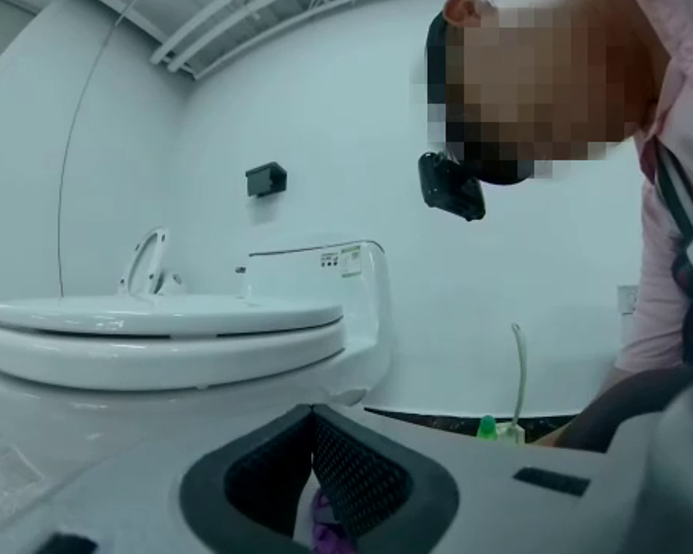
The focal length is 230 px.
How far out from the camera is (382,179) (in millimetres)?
876

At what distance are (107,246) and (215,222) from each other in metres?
0.764

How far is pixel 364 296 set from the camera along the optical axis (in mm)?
483

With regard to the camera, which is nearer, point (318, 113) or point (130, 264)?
point (130, 264)

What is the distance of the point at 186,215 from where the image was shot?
1.239m

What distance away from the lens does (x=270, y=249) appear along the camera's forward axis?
0.612m

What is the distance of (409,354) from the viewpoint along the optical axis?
29.63 inches

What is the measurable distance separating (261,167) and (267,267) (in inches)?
24.40

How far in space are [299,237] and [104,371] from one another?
0.552 meters

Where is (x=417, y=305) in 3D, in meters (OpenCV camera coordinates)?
(0.241, 0.096, 0.771)

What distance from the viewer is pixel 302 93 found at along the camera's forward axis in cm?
108.7

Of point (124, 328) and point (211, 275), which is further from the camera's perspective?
point (211, 275)

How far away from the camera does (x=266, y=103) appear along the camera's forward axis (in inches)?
46.03

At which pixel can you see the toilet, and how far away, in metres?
[164,348], 0.098 metres

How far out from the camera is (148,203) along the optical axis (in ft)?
4.080

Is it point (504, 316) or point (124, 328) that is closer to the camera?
point (124, 328)

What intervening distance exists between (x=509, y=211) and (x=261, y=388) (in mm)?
901

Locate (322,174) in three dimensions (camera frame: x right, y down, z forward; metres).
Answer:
(-0.094, -0.447, 0.961)
